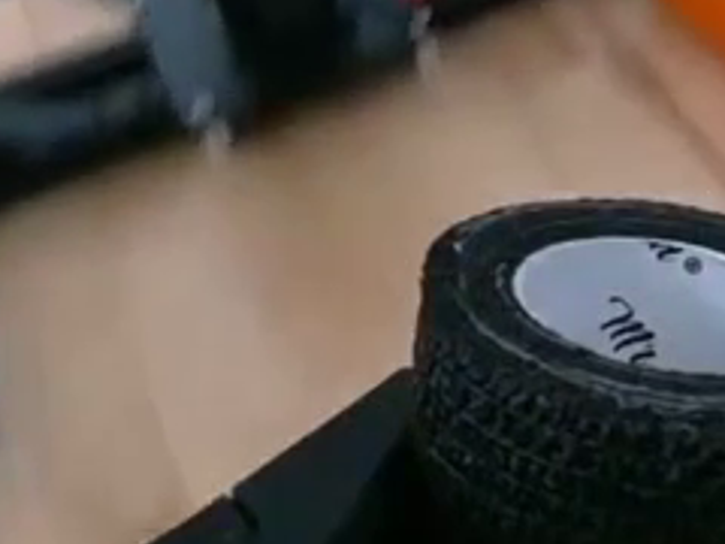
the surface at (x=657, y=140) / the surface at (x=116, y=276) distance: 23.5 cm
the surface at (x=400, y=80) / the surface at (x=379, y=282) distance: 12.4 cm
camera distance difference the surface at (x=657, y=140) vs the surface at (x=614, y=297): 31.7 cm
